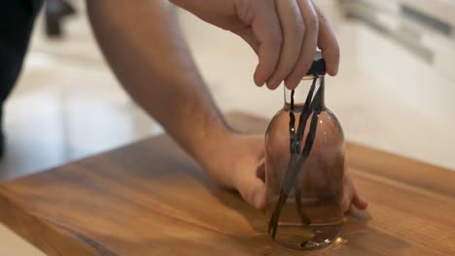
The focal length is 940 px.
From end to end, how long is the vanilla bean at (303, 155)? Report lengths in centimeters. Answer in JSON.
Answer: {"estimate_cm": 13.0}
